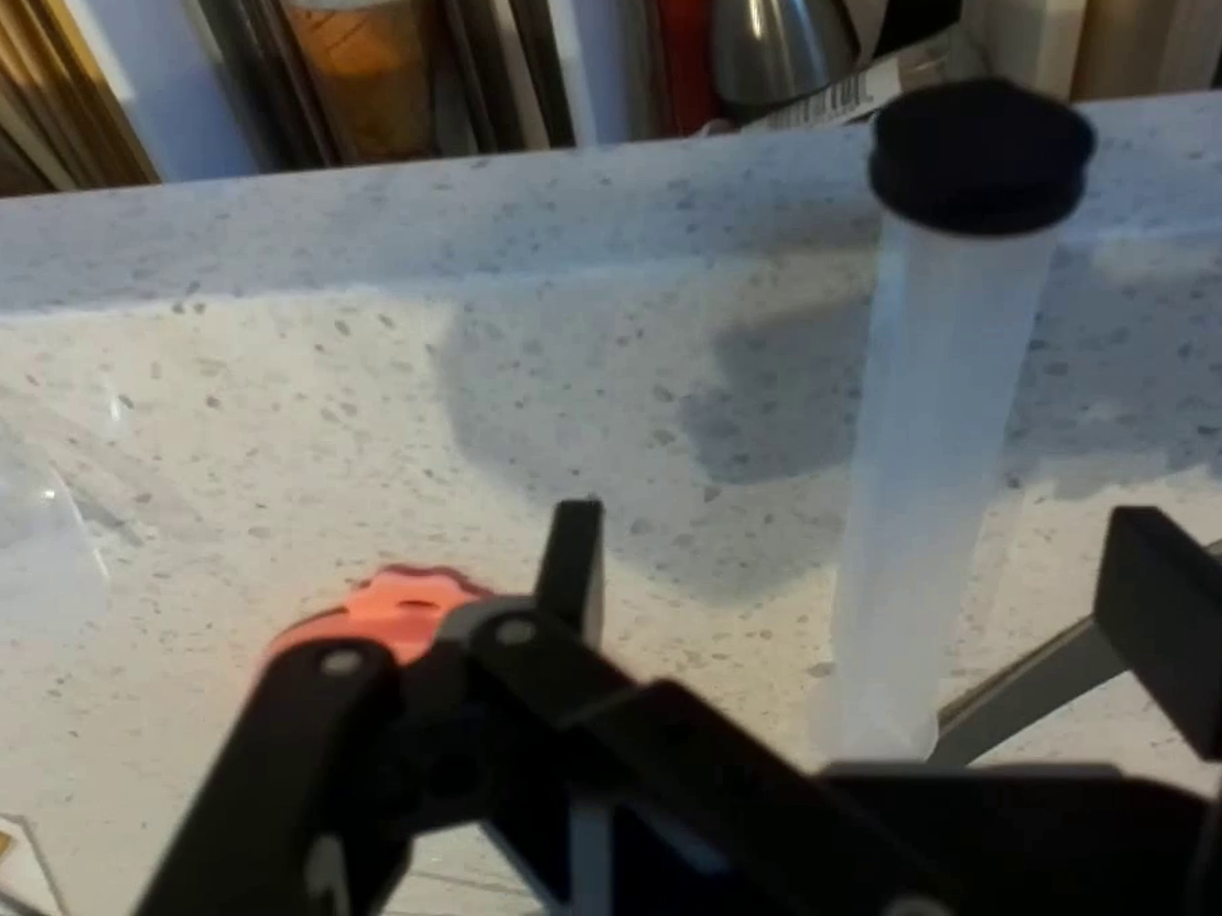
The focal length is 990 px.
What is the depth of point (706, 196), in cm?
16.6
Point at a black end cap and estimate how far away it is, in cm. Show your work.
Position in the image: (985, 149)
Opposite edges: (875, 145), (1085, 167)
Span in the image = sqrt((1085 - 875)**2 + (167 - 145)**2) = 211 px
True span ~ 2.6 cm
Distance = focal length * true span / span in the image = 990 * 2.6 / 211 = 12.2 cm
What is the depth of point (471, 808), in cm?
11.6
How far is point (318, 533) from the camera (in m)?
0.20
